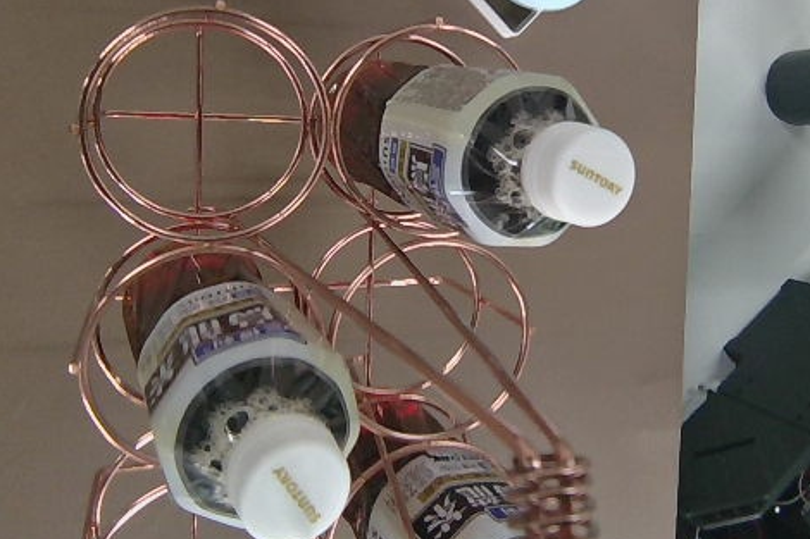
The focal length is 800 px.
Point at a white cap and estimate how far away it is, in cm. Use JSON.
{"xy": [578, 166], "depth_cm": 25.4}
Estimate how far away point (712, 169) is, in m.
0.727
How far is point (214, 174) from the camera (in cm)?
46.7
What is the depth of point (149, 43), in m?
0.451
